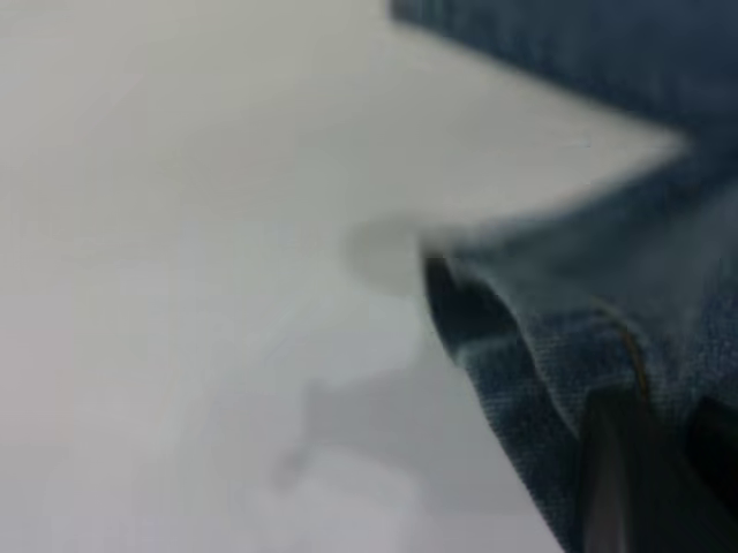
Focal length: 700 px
Query: Calculate the distance from the spot at pixel (76,171) to the spot at pixel (59,498). (Unit: mm) Leave out the unit.
Result: 141
Query: Calculate the distance from the spot at pixel (203,122) to the spot at pixel (346,187). (Unit: mm) Leave out the unit.
Result: 71
Query: Calculate the distance from the spot at pixel (155,146) to the spot at pixel (34,338). (Unit: mm) Leave out the unit.
Result: 98
